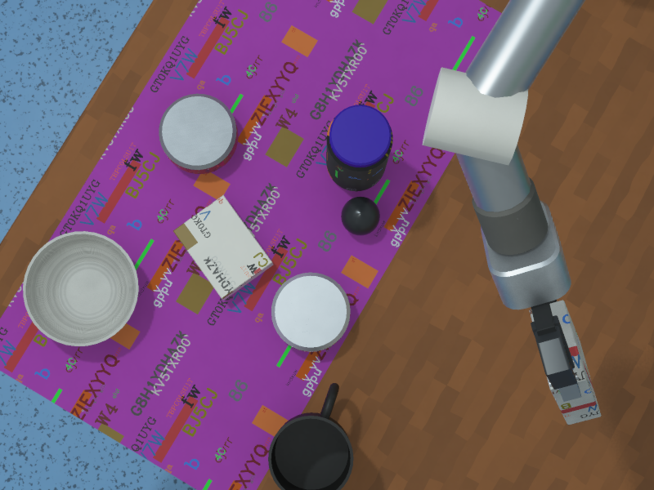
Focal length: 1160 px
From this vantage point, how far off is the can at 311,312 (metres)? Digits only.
1.24
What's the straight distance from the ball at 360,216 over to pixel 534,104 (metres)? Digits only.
0.24
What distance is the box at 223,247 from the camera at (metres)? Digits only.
1.25
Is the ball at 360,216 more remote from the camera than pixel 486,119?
Yes
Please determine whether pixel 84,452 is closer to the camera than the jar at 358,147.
No
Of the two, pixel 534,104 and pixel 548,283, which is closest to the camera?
pixel 548,283
